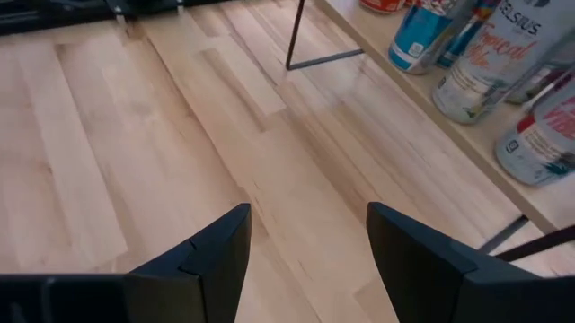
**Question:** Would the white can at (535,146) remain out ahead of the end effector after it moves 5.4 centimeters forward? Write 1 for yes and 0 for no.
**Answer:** 1

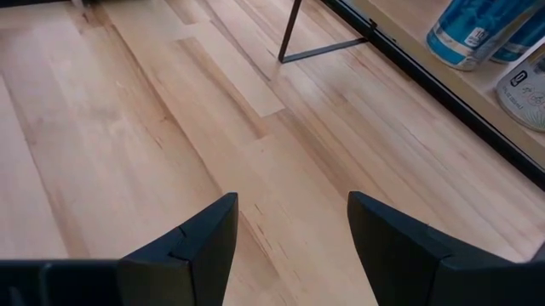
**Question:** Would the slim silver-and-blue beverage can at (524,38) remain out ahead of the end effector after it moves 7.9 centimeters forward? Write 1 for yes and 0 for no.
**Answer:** 1

